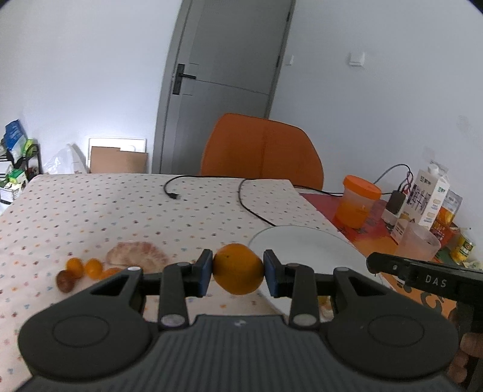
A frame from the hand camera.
1. Which would survive longer if the image were gradually cropped from the right: the brown fruit near x=64, y=279 or the large orange near x=237, y=267?
A: the brown fruit B: the large orange
A
2. If I pad the canvas so the brown fruit near x=64, y=279 ends up centred, which side needs no padding, right or left?
A: right B: left
A
3. To tow the white plate near x=314, y=248 toward the nearer side edge of the picture, do you pull it right?
A: no B: yes
B
